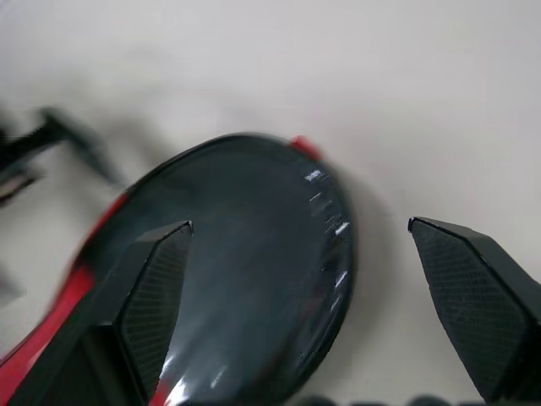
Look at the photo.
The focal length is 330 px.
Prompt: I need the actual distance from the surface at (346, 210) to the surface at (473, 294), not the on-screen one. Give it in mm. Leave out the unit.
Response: 131

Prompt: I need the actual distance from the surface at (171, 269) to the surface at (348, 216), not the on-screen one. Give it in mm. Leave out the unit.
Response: 138

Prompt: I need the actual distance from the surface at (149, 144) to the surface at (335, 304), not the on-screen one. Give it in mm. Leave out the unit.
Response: 211

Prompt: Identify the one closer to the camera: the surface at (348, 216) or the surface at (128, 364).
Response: surface at (128, 364)

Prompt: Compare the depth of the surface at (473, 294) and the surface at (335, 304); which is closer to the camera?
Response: surface at (473, 294)

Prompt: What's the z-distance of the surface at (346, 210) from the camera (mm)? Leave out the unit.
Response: 203

